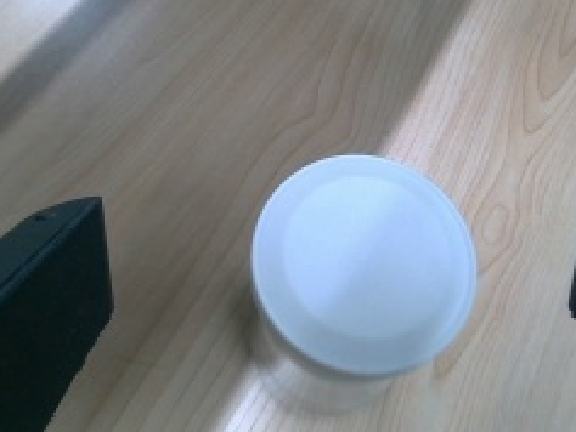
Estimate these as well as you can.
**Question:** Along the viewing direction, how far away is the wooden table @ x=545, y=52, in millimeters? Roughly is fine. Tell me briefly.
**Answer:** Roughly 364 mm.

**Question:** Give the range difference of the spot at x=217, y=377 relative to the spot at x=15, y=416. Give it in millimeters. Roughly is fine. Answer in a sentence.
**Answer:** It's 204 mm farther away.

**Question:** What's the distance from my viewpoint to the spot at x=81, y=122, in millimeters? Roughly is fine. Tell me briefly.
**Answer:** Around 326 mm.

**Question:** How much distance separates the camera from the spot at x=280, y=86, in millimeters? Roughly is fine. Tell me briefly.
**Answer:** About 343 mm.

